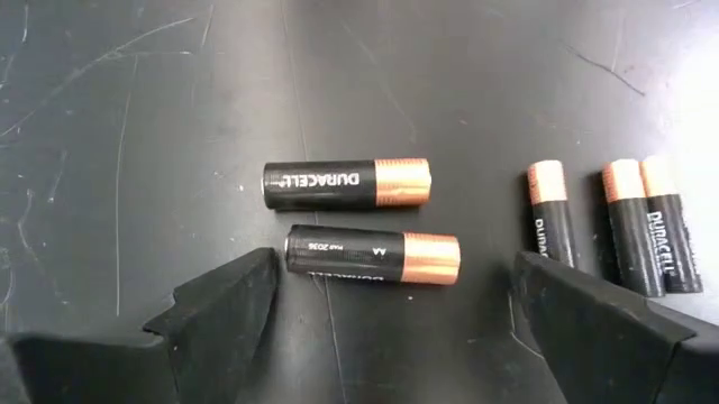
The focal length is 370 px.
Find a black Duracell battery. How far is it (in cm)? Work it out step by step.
Location: (667, 228)
Edge pixels: (650, 158), (684, 291)
Size in pixels = sqrt((684 - 650)**2 + (291 - 158)**2) = 137 px
Real size ~ 4.5 cm
Depth = focal length * real size / size in pixels = 370 * 4.5 / 137 = 12.2 cm
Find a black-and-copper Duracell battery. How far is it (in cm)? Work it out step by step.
Location: (328, 251)
Edge pixels: (286, 248), (460, 261)
Size in pixels = sqrt((460 - 286)**2 + (261 - 248)**2) = 174 px
Real size ~ 5.2 cm
Depth = focal length * real size / size in pixels = 370 * 5.2 / 174 = 11.1 cm
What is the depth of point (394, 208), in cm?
12.4
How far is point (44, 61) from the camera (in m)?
0.128
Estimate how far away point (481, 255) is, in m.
0.122
